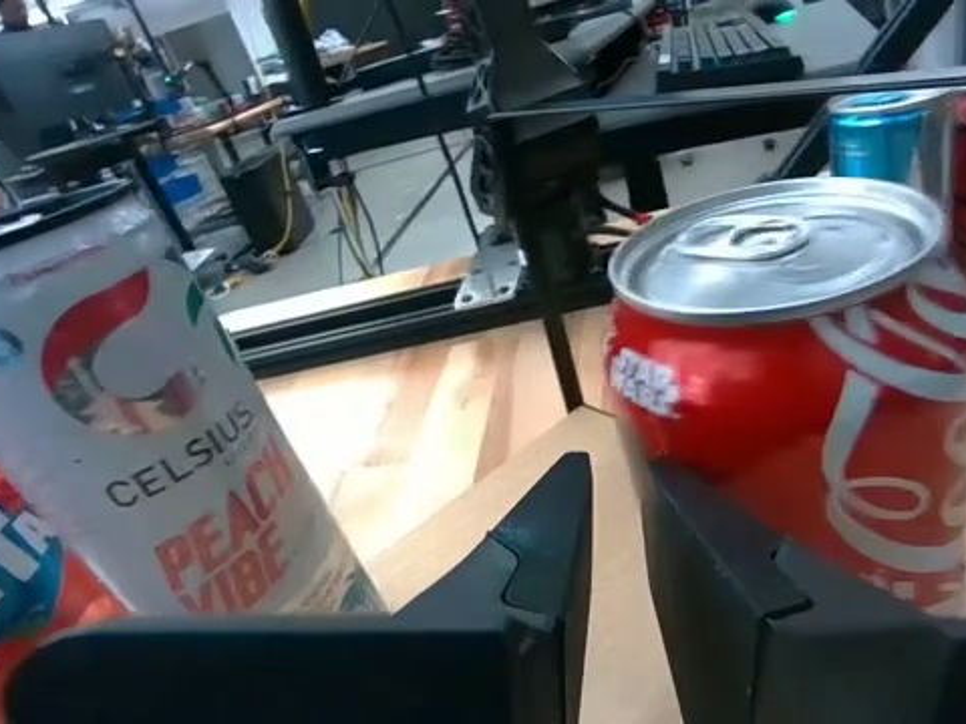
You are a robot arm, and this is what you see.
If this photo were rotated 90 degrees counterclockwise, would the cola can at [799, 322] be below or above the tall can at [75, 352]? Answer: above
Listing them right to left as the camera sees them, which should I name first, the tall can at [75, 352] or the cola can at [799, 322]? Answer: the cola can
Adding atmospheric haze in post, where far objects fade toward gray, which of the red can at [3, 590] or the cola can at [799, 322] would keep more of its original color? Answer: the cola can
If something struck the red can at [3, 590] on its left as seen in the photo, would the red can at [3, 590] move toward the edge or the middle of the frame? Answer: the middle
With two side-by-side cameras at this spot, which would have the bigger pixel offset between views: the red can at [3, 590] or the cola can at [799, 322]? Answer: the cola can
